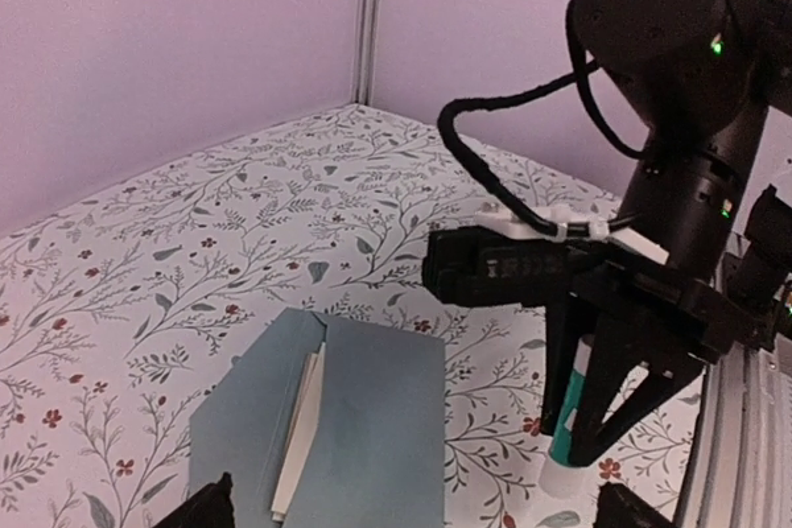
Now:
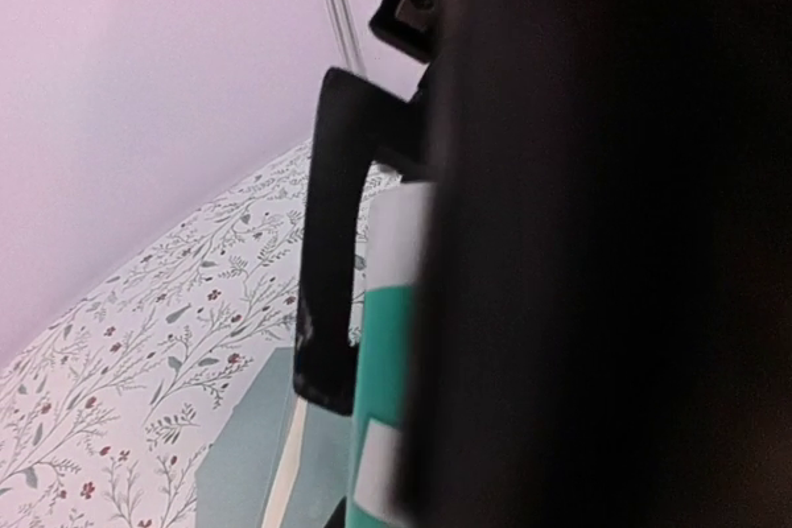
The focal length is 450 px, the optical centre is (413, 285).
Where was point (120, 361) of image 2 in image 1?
[98, 287]
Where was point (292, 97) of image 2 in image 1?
[302, 72]
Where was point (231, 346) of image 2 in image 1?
[229, 297]
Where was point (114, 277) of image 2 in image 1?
[91, 200]
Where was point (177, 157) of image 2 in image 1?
[183, 97]
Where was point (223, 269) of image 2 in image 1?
[219, 220]
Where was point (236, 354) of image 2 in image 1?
[235, 306]
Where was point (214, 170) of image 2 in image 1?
[212, 121]
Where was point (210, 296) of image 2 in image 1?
[204, 243]
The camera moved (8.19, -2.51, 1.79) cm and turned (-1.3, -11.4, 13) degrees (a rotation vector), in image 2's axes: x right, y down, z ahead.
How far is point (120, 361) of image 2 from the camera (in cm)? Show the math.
Same point in image 1: (98, 287)
Lens distortion: too large to triangulate
Estimated depth ≈ 38.7 cm
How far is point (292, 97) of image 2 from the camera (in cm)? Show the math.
Same point in image 1: (302, 72)
Lens distortion: too large to triangulate
Estimated depth ≈ 74.5 cm
